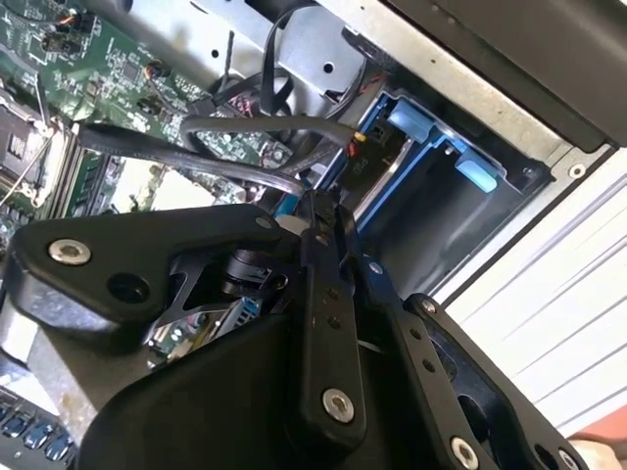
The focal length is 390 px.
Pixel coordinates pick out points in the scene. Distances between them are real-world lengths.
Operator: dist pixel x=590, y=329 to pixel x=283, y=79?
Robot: 33.2 cm
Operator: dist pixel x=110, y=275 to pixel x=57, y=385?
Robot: 1.9 cm
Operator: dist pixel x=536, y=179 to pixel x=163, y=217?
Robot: 13.0 cm
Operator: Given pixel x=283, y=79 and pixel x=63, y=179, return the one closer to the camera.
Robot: pixel x=283, y=79
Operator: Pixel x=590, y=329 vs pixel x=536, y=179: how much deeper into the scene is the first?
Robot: 19.2 cm
